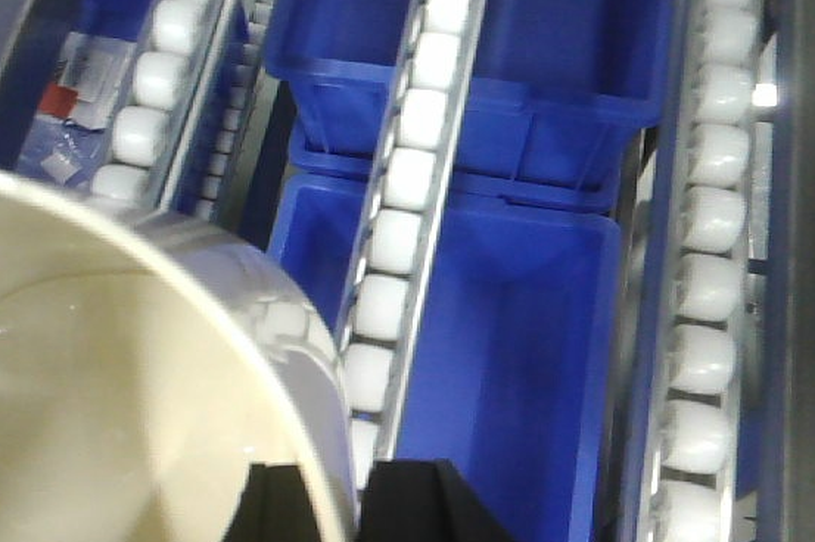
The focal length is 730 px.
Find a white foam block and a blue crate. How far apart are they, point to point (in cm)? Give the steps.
White foam block: pixel (714, 211), depth ≈ 35.8 cm
Blue crate: pixel (512, 358), depth ≈ 86.5 cm
Difference across the image ≈ 10.3 cm
Depth difference = 86.5 − 35.8 = 50.7 cm
Distance = √(difference across the image² + depth difference²) = √(10.3² + 50.7²) = 51.7 cm
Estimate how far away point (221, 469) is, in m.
0.169
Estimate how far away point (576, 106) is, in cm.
64.7
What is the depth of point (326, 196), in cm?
78.2
